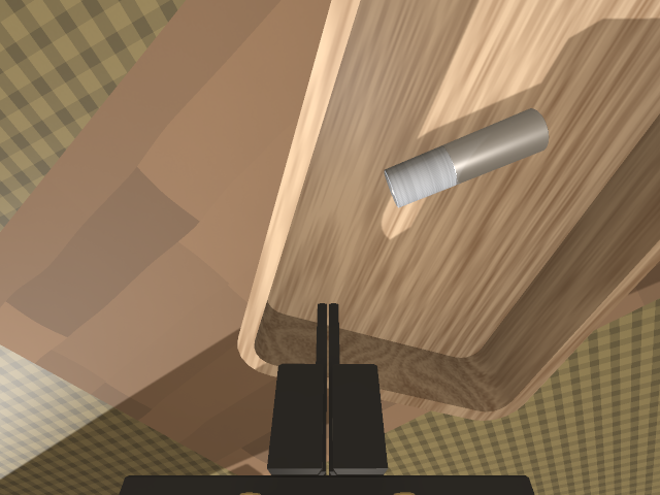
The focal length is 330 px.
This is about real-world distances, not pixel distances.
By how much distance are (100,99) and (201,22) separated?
0.143 feet

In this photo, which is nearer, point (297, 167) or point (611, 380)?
point (297, 167)

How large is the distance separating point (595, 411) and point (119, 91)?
0.284 meters

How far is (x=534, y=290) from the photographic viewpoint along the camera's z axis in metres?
0.141

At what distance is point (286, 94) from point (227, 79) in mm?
19

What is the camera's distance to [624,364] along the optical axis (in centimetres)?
17.4

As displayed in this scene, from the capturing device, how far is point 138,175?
122 mm

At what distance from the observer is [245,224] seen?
0.434 feet

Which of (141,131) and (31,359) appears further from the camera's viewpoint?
(31,359)

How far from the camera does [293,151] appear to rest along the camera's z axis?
3.41 inches

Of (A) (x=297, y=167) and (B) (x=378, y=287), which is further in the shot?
(B) (x=378, y=287)

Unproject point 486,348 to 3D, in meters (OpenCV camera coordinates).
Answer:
(0.076, 0.049, 0.160)

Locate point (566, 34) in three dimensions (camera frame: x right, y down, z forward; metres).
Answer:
(0.072, -0.065, 0.100)

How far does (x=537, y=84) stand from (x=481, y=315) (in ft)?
0.316

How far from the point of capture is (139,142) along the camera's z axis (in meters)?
0.117

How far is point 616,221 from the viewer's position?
0.115m

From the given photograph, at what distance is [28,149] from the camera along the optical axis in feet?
0.385
